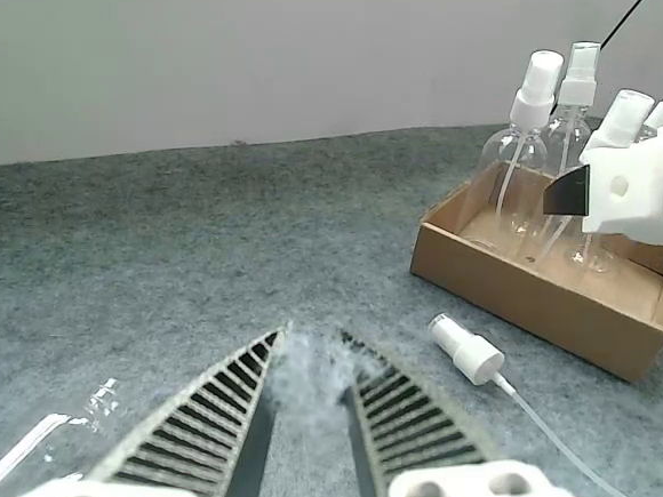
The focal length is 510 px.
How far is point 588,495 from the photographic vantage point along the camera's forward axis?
239 millimetres

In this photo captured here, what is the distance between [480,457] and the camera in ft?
0.283

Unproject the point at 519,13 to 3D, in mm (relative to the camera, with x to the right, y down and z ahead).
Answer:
(198, -248, 557)

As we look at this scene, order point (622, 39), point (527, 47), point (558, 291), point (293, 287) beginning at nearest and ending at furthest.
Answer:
point (558, 291), point (293, 287), point (527, 47), point (622, 39)

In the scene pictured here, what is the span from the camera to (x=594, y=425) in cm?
27.4

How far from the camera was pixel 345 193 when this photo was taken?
443 mm

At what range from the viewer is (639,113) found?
27.2 centimetres

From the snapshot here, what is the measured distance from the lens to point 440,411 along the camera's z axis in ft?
0.321

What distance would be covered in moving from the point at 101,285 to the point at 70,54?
19.5cm

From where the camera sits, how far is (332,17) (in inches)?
18.34

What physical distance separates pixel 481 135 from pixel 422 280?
30.4 cm

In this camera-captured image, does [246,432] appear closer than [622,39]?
Yes

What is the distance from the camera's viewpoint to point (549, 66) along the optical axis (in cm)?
29.9

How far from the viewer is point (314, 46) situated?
474mm

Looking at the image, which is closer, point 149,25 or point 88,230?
point 88,230

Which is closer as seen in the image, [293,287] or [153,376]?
[153,376]

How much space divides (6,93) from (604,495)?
1.507 ft

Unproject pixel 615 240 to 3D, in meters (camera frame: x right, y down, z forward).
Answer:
(0.224, -0.006, 0.414)

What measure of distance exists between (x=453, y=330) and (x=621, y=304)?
0.486 ft

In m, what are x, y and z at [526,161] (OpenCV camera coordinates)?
(0.126, -0.056, 0.339)

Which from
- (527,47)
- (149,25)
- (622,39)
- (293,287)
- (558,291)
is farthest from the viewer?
(622,39)

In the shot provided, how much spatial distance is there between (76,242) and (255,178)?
0.514 ft

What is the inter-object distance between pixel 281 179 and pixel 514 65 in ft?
1.072
